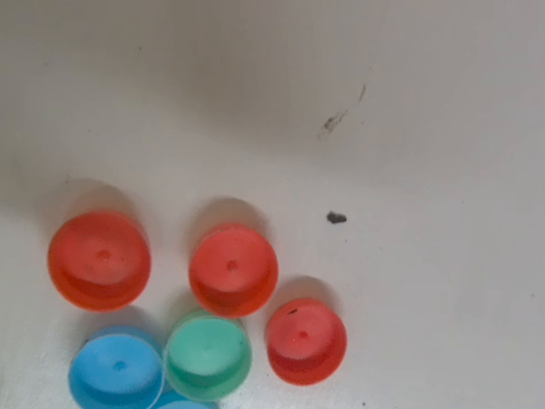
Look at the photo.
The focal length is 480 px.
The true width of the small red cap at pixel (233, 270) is 2.6 cm.
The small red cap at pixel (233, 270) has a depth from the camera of 14.5 cm.
